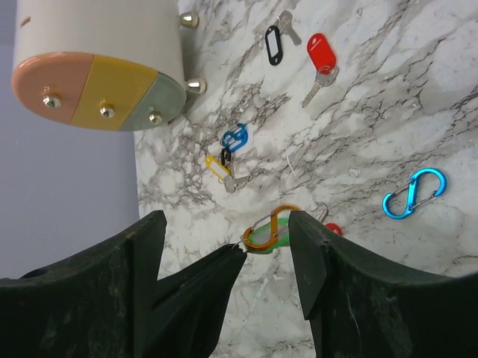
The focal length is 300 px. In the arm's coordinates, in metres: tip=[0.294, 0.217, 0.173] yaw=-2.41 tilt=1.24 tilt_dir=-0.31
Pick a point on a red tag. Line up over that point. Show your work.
Red tag: pixel (323, 56)
Going straight down, the gripper lands at: (385, 209)
Offset right in the image: about -0.054 m
Offset up in the image: about 0.152 m
Image right, in the arm's axes = (cos(yaw), sin(yaw)) = (cos(-2.41), sin(-2.41)) = (-0.744, -0.668)
Image up, in the arm's axes = (-sin(yaw), cos(yaw)) = (0.668, -0.744)
Move = offset right * image right + offset up * image up = -0.054 * (-0.744, -0.668) + 0.152 * (0.668, -0.744) = (0.142, -0.077) m
Target = tip + move = (0.294, 0.217) + (0.142, -0.077) = (0.436, 0.140) m
Distance to move = sqrt(0.142^2 + (-0.077)^2) = 0.162 m
Lined up already (within 0.02 m)? 0.162 >= 0.02, so no
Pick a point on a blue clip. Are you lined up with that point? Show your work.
Blue clip: pixel (412, 186)
Going straight down, the gripper lands at: (385, 209)
Offset right in the image: about 0.023 m
Offset up in the image: about 0.018 m
Image right, in the arm's axes = (cos(yaw), sin(yaw)) = (cos(-2.41), sin(-2.41)) = (-0.744, -0.668)
Image up, in the arm's axes = (-sin(yaw), cos(yaw)) = (0.668, -0.744)
Move = offset right * image right + offset up * image up = 0.023 * (-0.744, -0.668) + 0.018 * (0.668, -0.744) = (-0.005, -0.029) m
Target = tip + move = (0.294, 0.217) + (-0.005, -0.029) = (0.289, 0.188) m
Distance to move = sqrt((-0.005)^2 + (-0.029)^2) = 0.029 m
Lined up (within 0.02 m)? 0.029 >= 0.02, so no
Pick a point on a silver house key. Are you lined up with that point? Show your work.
Silver house key: pixel (284, 19)
Going straight down, the gripper lands at: (385, 209)
Offset right in the image: about -0.105 m
Offset up in the image: about 0.218 m
Image right, in the arm's axes = (cos(yaw), sin(yaw)) = (cos(-2.41), sin(-2.41)) = (-0.744, -0.668)
Image up, in the arm's axes = (-sin(yaw), cos(yaw)) = (0.668, -0.744)
Move = offset right * image right + offset up * image up = -0.105 * (-0.744, -0.668) + 0.218 * (0.668, -0.744) = (0.224, -0.092) m
Target = tip + move = (0.294, 0.217) + (0.224, -0.092) = (0.518, 0.125) m
Distance to move = sqrt(0.224^2 + (-0.092)^2) = 0.242 m
Lined up (within 0.02 m)? 0.242 >= 0.02, so no
